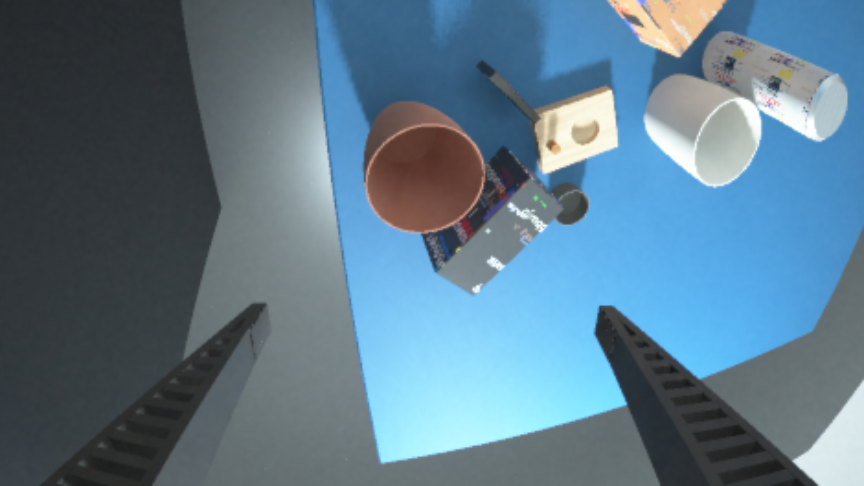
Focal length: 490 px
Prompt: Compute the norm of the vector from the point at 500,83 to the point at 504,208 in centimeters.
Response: 9

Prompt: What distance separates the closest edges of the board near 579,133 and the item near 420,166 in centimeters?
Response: 7

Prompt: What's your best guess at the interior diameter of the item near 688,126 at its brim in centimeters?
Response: 7

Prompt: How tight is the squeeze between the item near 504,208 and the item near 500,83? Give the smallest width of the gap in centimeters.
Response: 3

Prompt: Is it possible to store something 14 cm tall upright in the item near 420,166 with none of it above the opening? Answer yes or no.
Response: no

